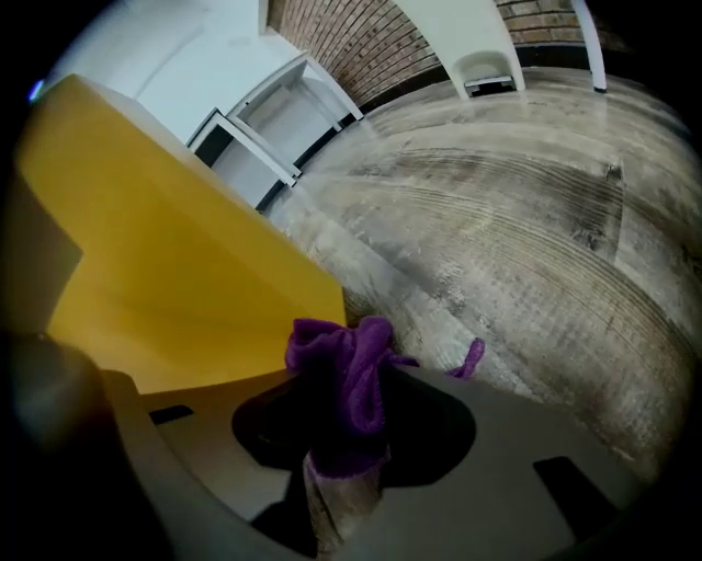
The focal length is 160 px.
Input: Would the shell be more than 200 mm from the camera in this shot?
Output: I'd need a view that shows the shell, and this one doesn't.
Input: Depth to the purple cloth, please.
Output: About 96 mm
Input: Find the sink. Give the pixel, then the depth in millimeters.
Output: I can't answer that: there isn't a sink in the photo.
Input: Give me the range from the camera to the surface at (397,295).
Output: About 142 mm
